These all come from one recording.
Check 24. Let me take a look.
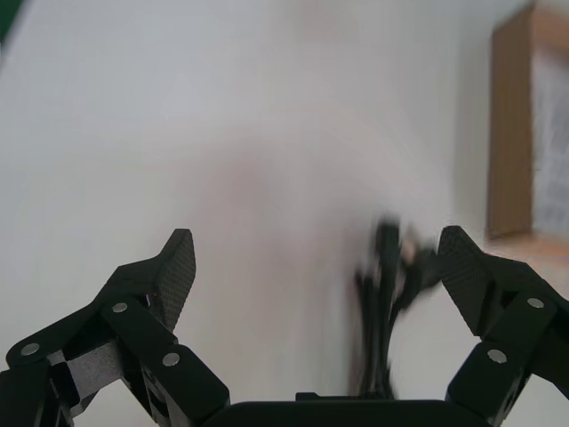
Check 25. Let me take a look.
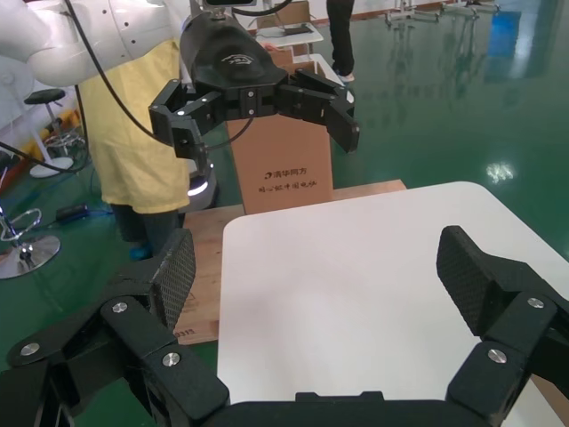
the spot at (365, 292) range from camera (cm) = 61
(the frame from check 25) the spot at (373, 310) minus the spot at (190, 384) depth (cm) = 50
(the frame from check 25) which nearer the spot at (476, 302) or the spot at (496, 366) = spot at (496, 366)
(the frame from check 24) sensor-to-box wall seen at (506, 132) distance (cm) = 35
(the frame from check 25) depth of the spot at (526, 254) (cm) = 65
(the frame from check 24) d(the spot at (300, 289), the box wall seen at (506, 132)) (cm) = 24
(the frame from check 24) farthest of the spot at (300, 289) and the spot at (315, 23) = spot at (315, 23)
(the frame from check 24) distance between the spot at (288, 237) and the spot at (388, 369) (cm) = 12
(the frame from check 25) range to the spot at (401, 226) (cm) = 75
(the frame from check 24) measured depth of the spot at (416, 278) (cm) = 30
